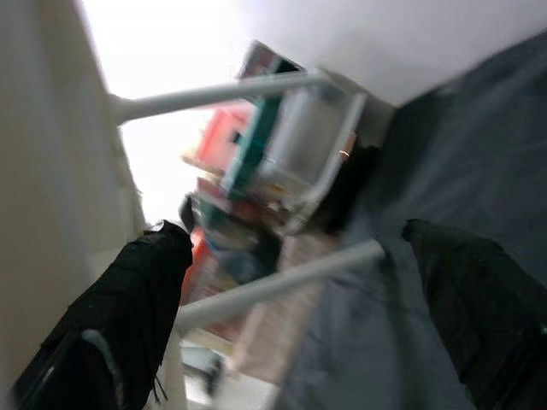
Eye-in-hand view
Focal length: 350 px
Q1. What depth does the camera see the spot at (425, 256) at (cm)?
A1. ~9.5 cm

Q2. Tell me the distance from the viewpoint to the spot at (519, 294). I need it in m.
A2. ~0.064 m

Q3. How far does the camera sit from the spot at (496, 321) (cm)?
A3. ~6.7 cm

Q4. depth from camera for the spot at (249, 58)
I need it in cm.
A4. ~93.3 cm

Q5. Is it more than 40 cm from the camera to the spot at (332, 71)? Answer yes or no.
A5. Yes

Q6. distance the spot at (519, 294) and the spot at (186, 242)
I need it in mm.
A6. ~81 mm

